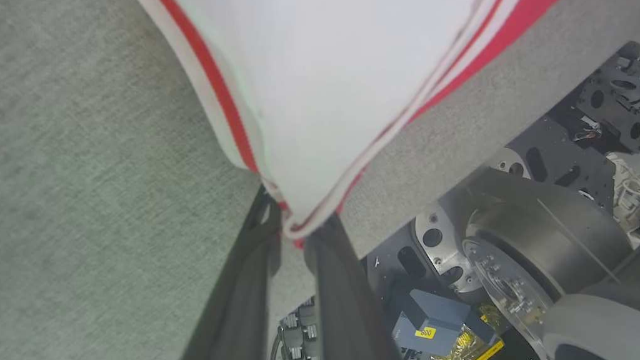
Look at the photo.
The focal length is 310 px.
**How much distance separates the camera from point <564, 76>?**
Approx. 14.0 cm

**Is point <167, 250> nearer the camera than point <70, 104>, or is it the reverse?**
Point <70, 104>

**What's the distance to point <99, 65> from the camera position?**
Approx. 8.8 cm

